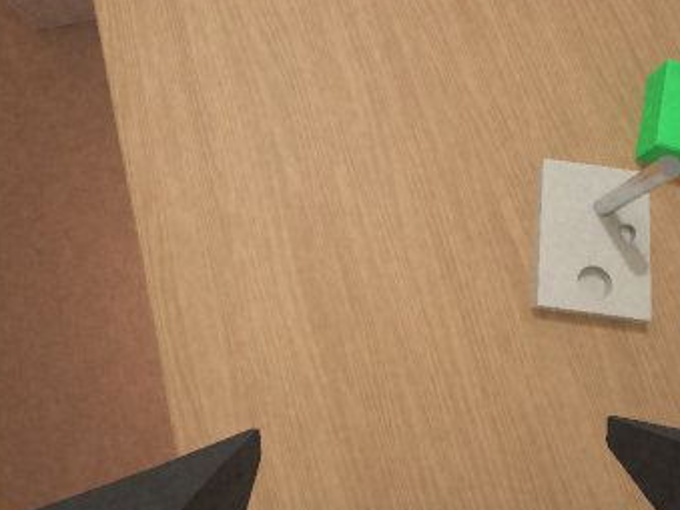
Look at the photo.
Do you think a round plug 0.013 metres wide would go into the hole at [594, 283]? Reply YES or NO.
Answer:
YES.
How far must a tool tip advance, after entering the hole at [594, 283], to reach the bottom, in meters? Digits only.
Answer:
0.007
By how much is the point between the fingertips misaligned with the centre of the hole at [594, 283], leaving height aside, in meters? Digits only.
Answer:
0.131
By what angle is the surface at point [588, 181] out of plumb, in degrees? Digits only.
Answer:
90
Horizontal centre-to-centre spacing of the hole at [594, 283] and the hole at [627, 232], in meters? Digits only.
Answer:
0.037
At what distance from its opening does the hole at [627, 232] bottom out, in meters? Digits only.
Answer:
0.005
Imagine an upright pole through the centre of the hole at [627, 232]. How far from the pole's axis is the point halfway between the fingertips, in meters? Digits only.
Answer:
0.166
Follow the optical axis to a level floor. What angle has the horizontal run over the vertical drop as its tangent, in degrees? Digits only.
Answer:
14
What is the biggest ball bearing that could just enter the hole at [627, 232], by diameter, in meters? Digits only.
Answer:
0.011
